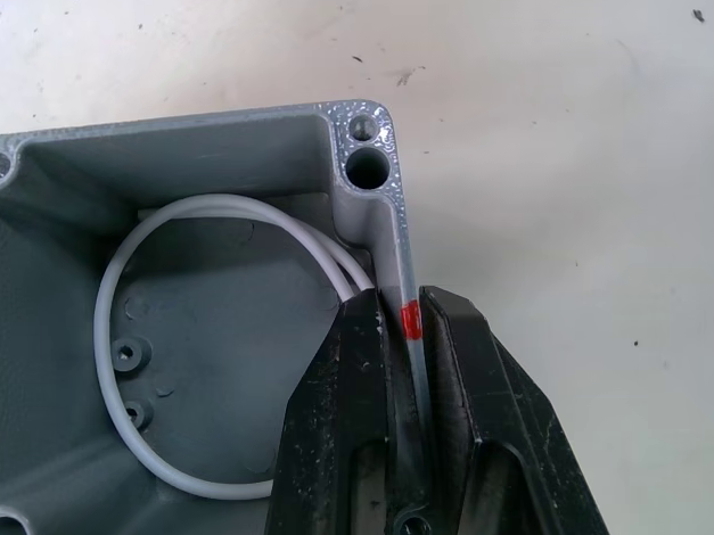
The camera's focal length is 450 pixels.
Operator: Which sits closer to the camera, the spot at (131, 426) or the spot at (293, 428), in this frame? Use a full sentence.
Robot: Out of the spot at (131, 426) and the spot at (293, 428), closest to the camera is the spot at (293, 428).
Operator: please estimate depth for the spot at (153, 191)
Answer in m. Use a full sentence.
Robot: In this image, the depth of the spot at (153, 191) is roughly 0.096 m.
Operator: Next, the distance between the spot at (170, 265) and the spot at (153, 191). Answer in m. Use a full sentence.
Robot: The distance separating the spot at (170, 265) and the spot at (153, 191) is roughly 0.020 m.
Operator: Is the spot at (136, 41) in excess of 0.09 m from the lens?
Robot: Yes.
